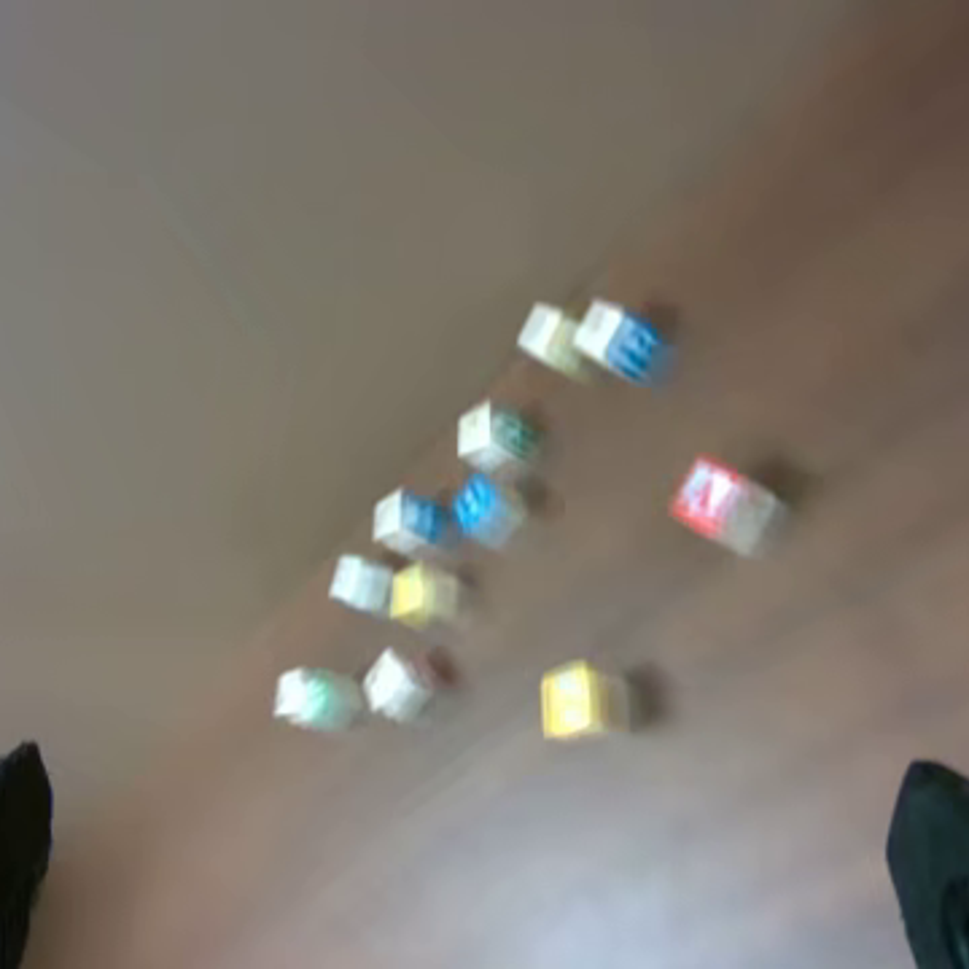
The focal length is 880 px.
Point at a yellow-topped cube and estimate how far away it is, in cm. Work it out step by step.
Position in the image: (582, 701)
Opposite edges: (542, 701), (625, 701)
Apparent span = 625 - 542 = 83 px
Actual span: about 4.0 cm
Depth = focal length * actual span / apparent span = 880 * 4.0 / 83 = 42.4 cm
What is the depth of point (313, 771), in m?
0.614
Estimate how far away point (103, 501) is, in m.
0.630
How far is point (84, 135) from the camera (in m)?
0.444
